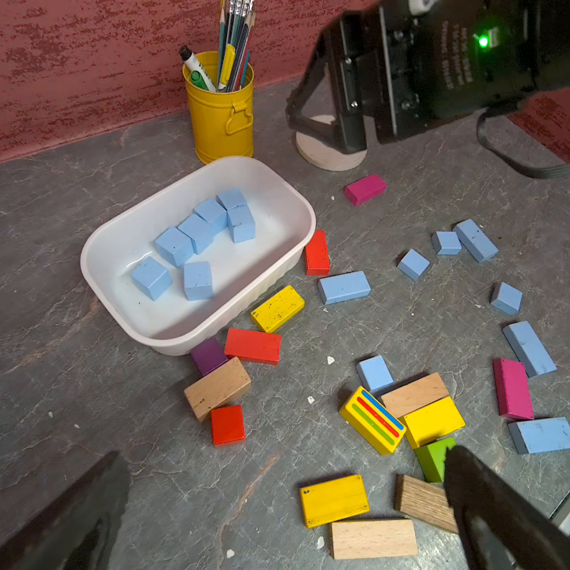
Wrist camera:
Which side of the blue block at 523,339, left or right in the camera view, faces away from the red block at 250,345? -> right
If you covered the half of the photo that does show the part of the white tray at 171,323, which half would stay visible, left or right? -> right
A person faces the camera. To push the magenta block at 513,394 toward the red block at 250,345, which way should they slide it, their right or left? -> right
